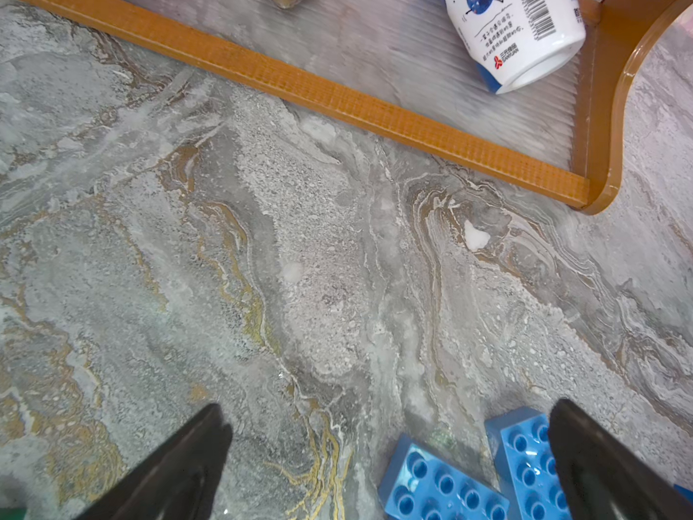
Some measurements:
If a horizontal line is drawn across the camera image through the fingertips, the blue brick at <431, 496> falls below it.
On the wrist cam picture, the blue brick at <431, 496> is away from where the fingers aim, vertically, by 10.5 cm down.
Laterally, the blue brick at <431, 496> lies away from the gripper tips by 2.1 cm right.
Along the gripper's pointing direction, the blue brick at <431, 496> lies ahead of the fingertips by 3.3 cm.
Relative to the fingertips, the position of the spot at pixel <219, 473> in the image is lower.
